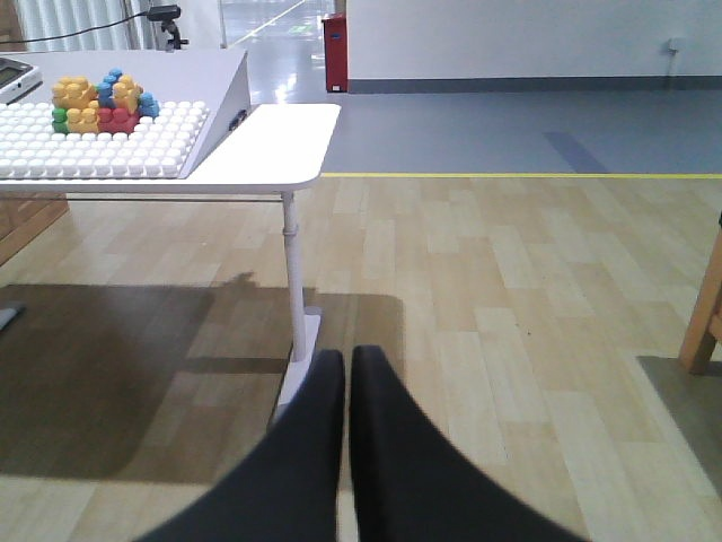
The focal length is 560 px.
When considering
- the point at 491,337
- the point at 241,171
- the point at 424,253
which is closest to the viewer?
the point at 241,171

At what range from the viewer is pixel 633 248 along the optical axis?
2072 millimetres

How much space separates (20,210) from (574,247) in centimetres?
209.2

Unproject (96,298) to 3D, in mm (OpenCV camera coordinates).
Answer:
(-818, 168, 1822)

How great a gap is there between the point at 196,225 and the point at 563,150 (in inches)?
79.82

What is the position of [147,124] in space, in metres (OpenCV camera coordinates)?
(-0.386, -0.235, 1.075)

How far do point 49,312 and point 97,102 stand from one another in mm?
955

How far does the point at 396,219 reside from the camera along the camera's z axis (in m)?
2.33

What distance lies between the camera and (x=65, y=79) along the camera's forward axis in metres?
1.07

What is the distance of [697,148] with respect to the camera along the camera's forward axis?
3.10m

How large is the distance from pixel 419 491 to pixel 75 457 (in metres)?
1.39

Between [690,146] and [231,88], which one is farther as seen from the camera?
[690,146]

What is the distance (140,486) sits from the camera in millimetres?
1167

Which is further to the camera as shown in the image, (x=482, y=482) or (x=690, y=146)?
(x=690, y=146)

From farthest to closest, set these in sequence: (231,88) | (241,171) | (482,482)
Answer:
(231,88) > (241,171) > (482,482)

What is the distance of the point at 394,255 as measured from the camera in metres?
2.05

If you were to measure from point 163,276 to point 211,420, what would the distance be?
764mm

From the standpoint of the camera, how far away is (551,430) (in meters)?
1.29

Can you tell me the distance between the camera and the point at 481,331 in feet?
5.34

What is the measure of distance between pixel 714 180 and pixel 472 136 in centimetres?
125.5

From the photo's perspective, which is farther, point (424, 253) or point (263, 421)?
point (424, 253)

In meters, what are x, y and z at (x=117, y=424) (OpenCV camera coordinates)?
(-0.543, 0.418, 1.325)

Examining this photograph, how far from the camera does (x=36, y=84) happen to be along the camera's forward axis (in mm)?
1266
